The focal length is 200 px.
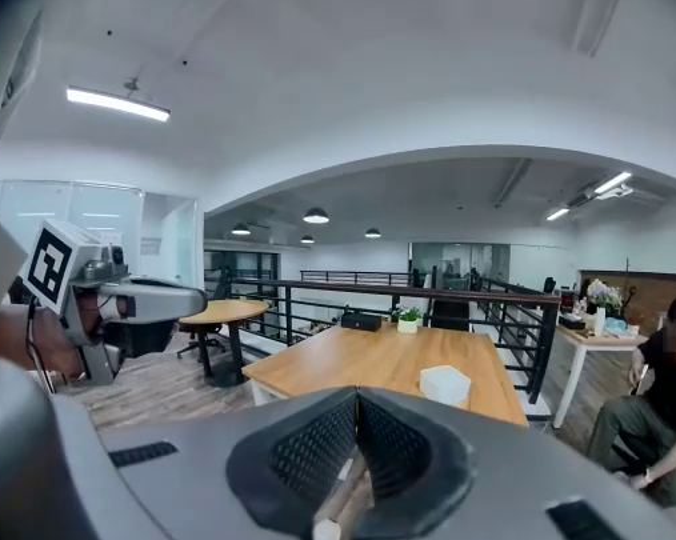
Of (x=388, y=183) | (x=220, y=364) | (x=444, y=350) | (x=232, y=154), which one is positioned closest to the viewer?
(x=444, y=350)

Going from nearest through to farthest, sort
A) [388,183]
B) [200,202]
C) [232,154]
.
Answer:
[232,154] → [200,202] → [388,183]

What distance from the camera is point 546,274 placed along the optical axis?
404.2 cm

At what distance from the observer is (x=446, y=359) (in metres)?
0.769

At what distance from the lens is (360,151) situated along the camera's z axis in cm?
170.9

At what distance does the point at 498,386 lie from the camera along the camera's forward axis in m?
0.508

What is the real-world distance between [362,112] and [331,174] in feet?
2.239

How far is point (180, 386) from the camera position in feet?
5.137

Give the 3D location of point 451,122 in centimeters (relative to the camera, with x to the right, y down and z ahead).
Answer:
(87.4, -122.8, 130.4)

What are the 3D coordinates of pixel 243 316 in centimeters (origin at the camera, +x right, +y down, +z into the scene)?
(-80.9, 38.2, 161.9)

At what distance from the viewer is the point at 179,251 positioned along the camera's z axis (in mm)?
3419

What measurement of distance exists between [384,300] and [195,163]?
17.800 feet

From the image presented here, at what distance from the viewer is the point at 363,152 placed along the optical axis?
66.78 inches

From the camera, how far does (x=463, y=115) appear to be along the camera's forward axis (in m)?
1.250

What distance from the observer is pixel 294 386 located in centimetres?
62.2

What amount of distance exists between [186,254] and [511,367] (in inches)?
184.98

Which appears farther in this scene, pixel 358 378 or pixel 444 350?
pixel 444 350

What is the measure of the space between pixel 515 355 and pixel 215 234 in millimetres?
7344

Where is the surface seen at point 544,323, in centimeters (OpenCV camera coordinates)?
(162.6, 38.5, 108.2)

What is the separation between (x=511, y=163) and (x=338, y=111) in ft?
12.420

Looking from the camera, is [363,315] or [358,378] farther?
[363,315]

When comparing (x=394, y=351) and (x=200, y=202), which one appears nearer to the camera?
(x=394, y=351)

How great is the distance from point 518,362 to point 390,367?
6.166 feet
